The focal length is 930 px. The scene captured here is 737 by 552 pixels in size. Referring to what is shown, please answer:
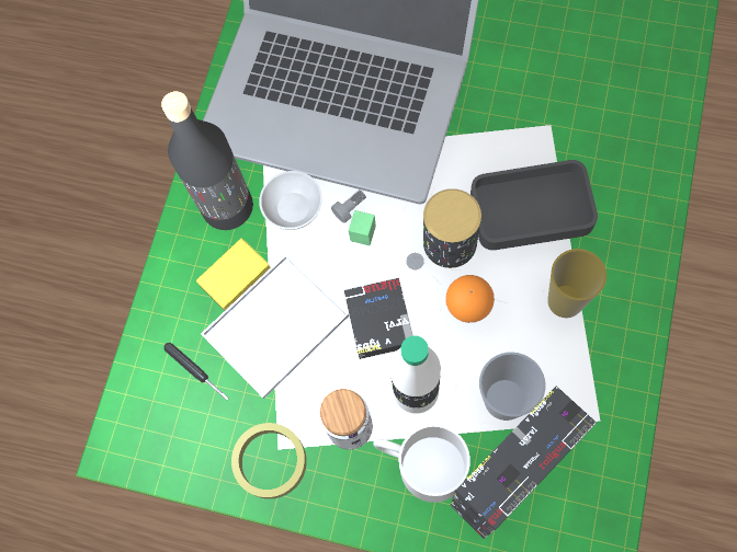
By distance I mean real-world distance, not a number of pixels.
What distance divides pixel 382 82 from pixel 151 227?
1.04 metres

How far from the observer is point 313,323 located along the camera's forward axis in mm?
1268

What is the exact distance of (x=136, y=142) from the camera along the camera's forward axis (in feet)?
7.60

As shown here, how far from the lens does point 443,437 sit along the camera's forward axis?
119.5 cm

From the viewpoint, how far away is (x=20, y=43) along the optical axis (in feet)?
7.98

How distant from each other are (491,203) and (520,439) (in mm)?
414

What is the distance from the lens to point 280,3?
139.1 cm

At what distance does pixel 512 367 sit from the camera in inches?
46.57

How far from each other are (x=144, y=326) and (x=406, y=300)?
366 millimetres

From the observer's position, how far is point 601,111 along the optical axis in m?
1.35

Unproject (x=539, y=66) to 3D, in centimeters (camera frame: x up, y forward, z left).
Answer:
(30.9, 137.8, -25.1)

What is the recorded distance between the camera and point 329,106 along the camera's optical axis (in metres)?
1.36

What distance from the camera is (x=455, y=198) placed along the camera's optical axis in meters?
1.20

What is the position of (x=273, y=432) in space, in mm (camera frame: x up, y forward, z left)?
(-205, 1217, 124)

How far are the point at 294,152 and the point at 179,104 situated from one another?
313mm

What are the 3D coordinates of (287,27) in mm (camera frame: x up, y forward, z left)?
(377, 1409, 122)

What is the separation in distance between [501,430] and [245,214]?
461mm

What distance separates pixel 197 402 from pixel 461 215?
431 millimetres
